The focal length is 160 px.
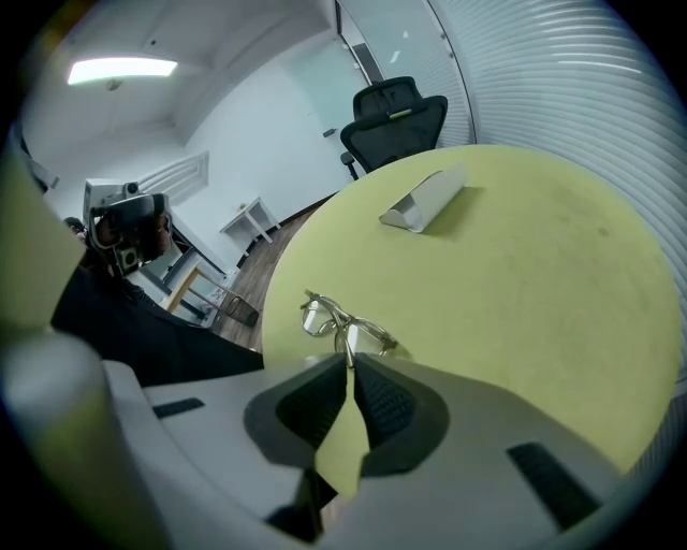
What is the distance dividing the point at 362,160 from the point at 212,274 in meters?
2.864

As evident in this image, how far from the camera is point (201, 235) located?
2102 mm

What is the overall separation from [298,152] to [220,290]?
8.048ft

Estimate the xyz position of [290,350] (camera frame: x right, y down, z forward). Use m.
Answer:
(-0.075, 0.103, 0.191)

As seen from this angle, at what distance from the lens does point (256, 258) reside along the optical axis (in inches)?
98.17

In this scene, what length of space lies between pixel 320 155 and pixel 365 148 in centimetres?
197.0

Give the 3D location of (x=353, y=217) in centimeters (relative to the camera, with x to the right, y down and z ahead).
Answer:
(1.2, -12.1, 35.0)

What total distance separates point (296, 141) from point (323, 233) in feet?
8.410

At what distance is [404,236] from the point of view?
23.6 cm

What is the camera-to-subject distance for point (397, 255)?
0.717 feet

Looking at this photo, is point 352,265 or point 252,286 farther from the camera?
point 252,286

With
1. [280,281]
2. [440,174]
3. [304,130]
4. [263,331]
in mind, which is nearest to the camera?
[440,174]

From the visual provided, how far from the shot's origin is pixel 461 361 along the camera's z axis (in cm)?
10.9

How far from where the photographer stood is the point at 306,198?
8.519 feet

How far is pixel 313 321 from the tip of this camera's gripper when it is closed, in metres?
0.109

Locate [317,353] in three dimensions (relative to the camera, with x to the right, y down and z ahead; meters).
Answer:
(-0.036, 0.095, 0.173)

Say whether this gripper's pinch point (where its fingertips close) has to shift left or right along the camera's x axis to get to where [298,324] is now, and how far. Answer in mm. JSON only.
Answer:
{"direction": "left", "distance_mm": 62}

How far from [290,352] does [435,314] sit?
0.178 meters

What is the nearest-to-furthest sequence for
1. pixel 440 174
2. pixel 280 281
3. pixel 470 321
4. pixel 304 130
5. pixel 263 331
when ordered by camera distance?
pixel 470 321 → pixel 440 174 → pixel 263 331 → pixel 280 281 → pixel 304 130

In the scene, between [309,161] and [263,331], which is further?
[309,161]

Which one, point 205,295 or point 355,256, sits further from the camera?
point 205,295

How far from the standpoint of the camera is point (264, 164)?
2.158 meters

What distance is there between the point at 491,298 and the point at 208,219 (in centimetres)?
349.8

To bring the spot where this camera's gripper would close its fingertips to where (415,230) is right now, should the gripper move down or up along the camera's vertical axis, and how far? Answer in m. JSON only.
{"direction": "up", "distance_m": 0.115}

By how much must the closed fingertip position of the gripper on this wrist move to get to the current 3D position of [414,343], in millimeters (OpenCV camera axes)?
(69, 14, 31)

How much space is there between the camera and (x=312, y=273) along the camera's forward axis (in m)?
0.279

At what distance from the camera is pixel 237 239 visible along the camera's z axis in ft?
8.816
